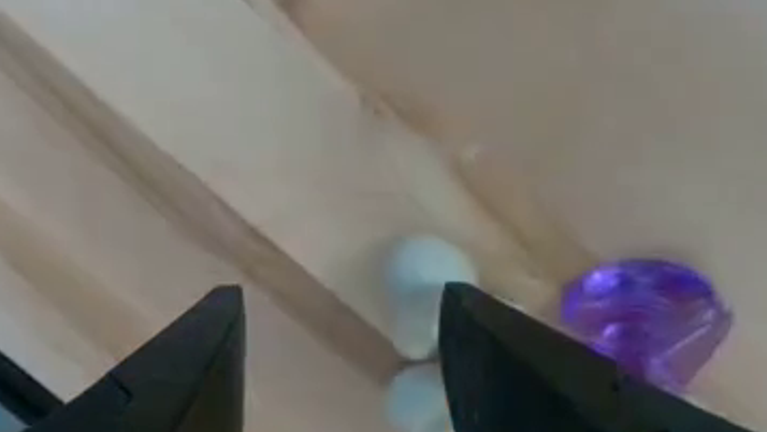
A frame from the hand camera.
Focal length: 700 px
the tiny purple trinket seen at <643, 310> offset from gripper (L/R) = Right: 4.9 centimetres
